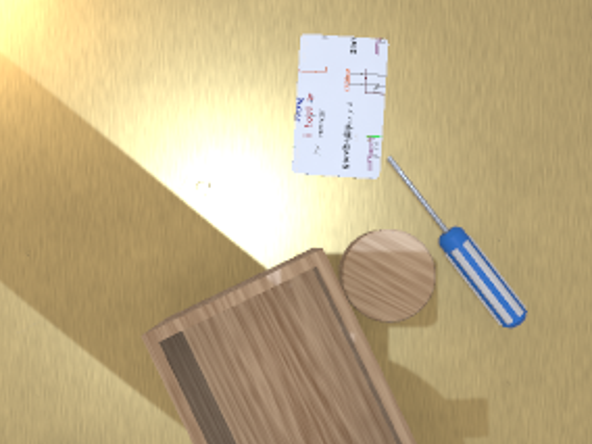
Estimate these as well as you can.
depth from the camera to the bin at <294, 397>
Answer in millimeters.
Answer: Around 389 mm.
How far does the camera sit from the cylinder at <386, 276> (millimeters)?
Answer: 370 mm or so.
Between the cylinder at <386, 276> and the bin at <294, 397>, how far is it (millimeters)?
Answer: Estimated: 94 mm.
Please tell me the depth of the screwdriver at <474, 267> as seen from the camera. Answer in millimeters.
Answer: I'd say 381 mm.
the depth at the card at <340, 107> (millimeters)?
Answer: It's roughly 397 mm from the lens.
